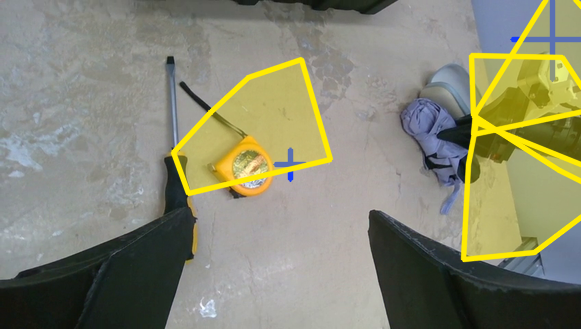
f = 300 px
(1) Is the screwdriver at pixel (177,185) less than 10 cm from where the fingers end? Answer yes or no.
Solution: no
